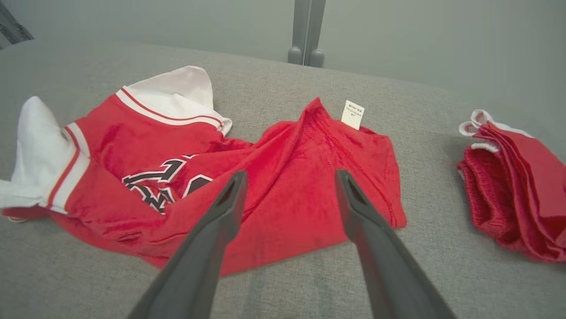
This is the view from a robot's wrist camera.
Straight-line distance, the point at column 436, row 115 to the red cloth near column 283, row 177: 0.270 m.
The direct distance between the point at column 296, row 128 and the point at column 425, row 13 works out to 0.535 m.
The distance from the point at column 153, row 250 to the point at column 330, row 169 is 0.160 m.
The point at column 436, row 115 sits 0.320 m from the camera.
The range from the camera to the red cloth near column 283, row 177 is 0.199 m.
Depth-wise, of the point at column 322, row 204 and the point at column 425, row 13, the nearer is the point at column 322, row 204.
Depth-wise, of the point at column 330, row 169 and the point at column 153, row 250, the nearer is the point at column 153, row 250.
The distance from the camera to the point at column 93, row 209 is 0.166 m.
